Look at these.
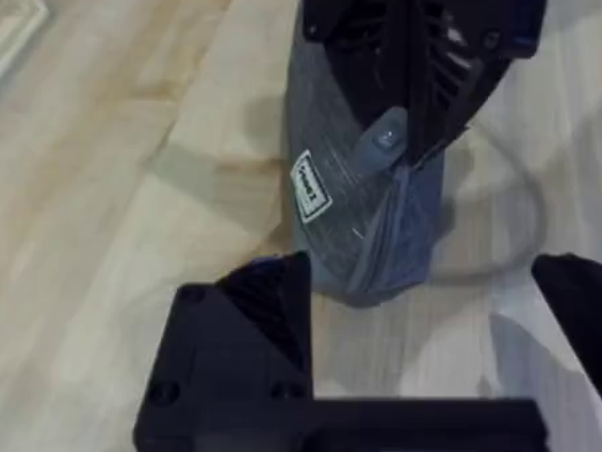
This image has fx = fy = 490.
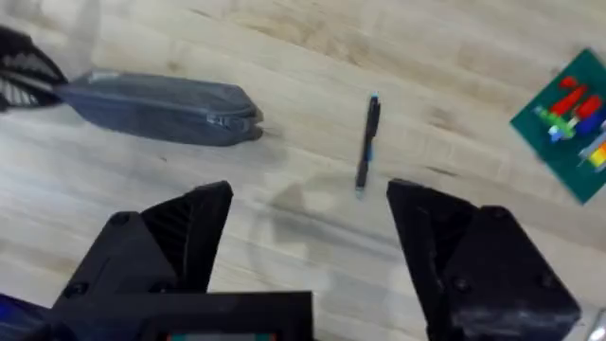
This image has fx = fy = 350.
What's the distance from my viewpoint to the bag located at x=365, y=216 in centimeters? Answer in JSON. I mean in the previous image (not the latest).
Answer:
{"result_cm": 22.9}
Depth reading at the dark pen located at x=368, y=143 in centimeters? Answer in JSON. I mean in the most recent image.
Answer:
{"result_cm": 48.5}
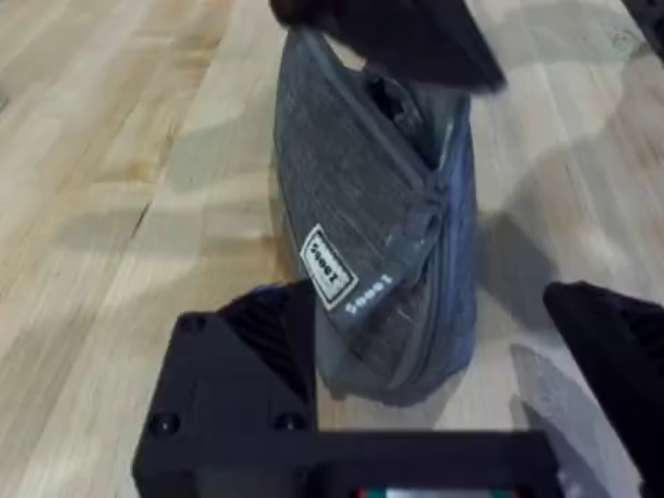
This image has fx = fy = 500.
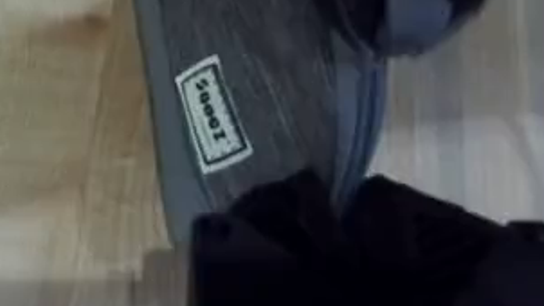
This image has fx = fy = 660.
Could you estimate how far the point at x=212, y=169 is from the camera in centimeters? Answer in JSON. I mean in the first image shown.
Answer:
{"result_cm": 33.2}
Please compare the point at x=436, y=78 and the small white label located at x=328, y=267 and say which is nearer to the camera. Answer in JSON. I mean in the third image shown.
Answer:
{"result": "point at x=436, y=78"}
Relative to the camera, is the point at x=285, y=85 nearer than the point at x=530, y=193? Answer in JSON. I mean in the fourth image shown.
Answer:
{"result": true}
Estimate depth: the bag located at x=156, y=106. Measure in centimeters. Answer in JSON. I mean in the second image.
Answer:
{"result_cm": 38.4}
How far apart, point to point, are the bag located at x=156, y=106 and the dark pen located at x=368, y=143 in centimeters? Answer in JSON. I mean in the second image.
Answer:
{"result_cm": 27.4}
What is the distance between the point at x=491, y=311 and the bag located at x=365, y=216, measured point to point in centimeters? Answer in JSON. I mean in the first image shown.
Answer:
{"result_cm": 9.7}
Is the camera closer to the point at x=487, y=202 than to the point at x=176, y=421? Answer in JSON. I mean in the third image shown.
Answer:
{"result": false}
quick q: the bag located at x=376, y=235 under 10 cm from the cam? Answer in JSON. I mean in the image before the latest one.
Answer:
{"result": false}
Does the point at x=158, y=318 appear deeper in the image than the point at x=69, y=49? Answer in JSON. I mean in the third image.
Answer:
{"result": false}
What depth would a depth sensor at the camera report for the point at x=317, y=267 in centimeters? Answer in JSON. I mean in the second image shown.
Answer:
{"result_cm": 48.0}
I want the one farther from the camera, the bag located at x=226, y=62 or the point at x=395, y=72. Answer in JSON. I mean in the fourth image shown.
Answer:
{"result": "point at x=395, y=72"}
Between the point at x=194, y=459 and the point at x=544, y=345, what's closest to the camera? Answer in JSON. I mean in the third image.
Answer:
{"result": "point at x=194, y=459"}
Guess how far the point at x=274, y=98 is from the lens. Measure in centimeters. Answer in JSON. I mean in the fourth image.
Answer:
{"result_cm": 20.7}
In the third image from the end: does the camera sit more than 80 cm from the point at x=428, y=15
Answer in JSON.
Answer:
{"result": false}
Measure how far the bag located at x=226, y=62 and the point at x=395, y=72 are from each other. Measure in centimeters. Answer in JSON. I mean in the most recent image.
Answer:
{"result_cm": 11.1}
